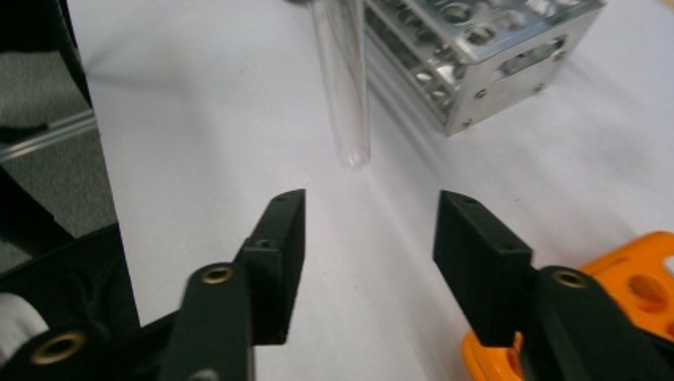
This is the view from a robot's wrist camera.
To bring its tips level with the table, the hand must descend 0.12 metres.
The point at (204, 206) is 0.00 metres above the table.
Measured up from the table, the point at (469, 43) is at 0.07 metres.
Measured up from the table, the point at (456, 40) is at 0.07 metres.
